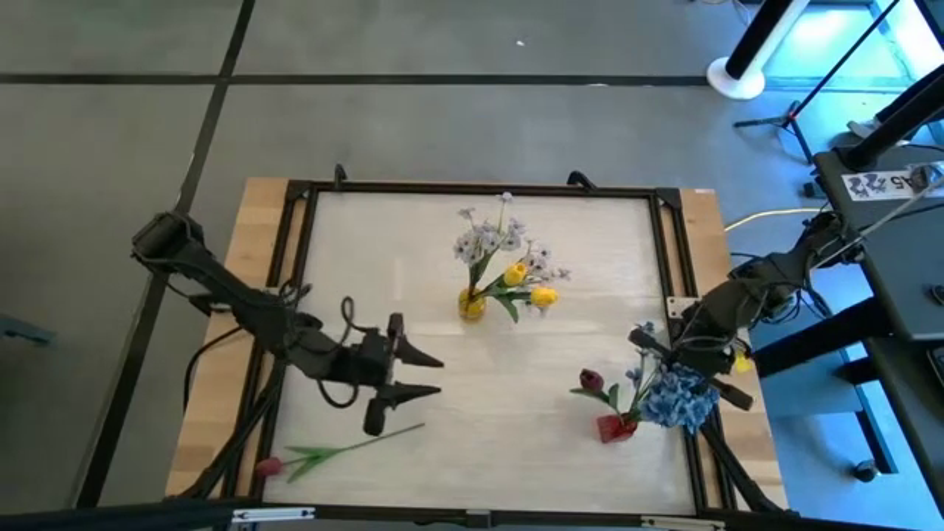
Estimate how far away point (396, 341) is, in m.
0.750
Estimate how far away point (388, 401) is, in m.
0.688
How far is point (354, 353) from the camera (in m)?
0.715
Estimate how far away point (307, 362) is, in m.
0.631
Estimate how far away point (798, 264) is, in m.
0.673
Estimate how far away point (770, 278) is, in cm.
65.0
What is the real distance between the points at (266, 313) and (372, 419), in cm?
23.2
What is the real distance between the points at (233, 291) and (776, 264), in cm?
78.7
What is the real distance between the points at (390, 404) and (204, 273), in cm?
33.2
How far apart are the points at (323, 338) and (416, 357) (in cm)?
15.5
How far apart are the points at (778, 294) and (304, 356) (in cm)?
65.1
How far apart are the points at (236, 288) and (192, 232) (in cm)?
11.2
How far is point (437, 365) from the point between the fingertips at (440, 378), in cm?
2.2
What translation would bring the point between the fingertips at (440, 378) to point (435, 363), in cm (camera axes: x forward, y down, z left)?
0.5, -2.2, 0.7
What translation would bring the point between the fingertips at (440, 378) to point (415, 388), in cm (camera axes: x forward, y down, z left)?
-2.4, 1.0, 3.6
